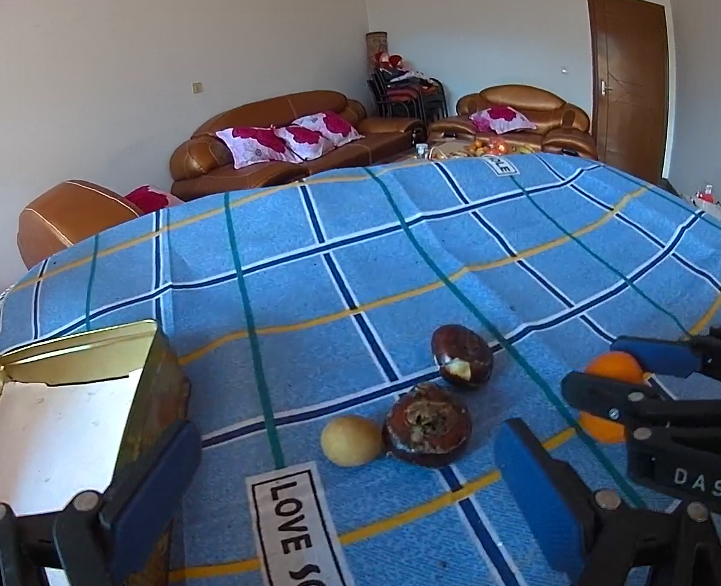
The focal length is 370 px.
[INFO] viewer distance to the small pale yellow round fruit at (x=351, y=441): 16.1 cm
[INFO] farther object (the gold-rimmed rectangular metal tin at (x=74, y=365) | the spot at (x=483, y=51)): the spot at (x=483, y=51)
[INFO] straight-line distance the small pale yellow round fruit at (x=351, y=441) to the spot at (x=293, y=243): 20.5 cm
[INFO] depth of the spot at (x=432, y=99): 355.3 cm
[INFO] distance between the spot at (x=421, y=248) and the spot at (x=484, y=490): 22.0 cm
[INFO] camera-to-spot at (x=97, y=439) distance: 18.0 cm
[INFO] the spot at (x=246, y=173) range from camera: 201.6 cm
